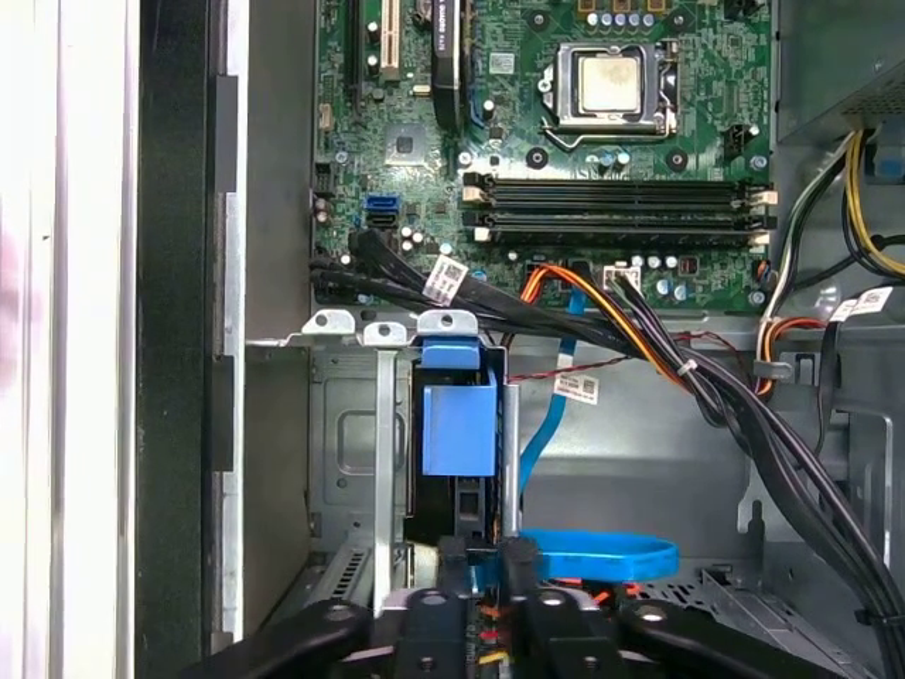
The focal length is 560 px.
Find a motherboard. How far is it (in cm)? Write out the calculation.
Position in the image: (506, 135)
Edges: (316, 145), (770, 157)
Size in the image = sqrt((770 - 316)**2 + (157 - 145)**2) = 454 px
Physical size ~ 24.7 cm
Depth = focal length * physical size / size in the image = 560 * 24.7 / 454 = 30.5 cm
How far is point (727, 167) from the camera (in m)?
0.302
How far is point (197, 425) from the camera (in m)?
0.148
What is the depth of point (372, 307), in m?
0.309
